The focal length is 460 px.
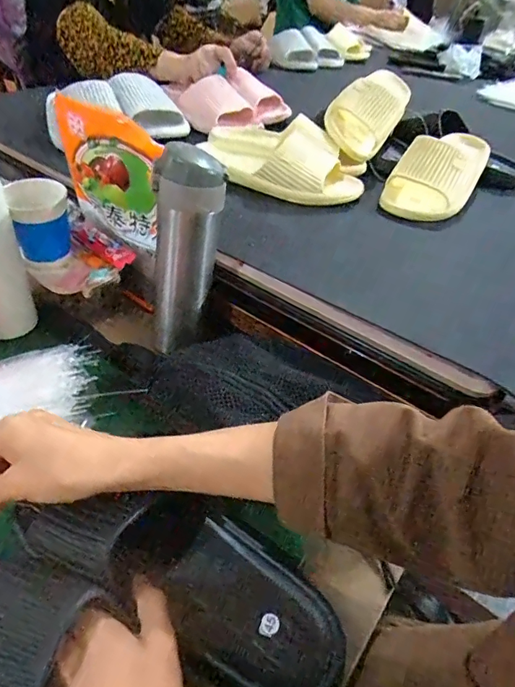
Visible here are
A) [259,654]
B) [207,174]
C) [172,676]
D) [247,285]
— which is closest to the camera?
[172,676]

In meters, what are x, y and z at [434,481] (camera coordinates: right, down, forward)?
(0.108, 0.084, 0.278)

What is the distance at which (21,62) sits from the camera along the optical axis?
1.250 m

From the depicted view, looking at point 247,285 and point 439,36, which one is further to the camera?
point 439,36

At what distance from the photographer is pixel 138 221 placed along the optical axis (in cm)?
54.0

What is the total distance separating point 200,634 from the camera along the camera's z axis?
317 mm

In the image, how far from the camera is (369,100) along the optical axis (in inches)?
26.70

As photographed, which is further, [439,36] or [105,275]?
[439,36]

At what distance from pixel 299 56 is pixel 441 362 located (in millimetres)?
1042

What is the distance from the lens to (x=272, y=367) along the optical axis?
51.5cm

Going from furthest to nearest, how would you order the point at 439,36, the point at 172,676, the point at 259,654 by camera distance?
the point at 439,36, the point at 259,654, the point at 172,676

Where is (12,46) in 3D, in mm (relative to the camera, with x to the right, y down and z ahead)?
(-655, -793, 1219)

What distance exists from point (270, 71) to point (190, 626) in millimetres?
1261

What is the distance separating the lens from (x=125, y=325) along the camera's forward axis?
2.000ft

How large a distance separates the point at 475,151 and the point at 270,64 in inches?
27.68

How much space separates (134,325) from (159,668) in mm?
419

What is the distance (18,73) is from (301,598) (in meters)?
1.490

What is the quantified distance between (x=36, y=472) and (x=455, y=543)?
268mm

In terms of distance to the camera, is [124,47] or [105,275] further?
[124,47]

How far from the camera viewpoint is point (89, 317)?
590mm

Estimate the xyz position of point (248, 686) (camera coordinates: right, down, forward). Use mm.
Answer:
(-6, 225, 299)

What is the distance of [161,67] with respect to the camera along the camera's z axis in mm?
879

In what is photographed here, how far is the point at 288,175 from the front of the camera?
0.617 m
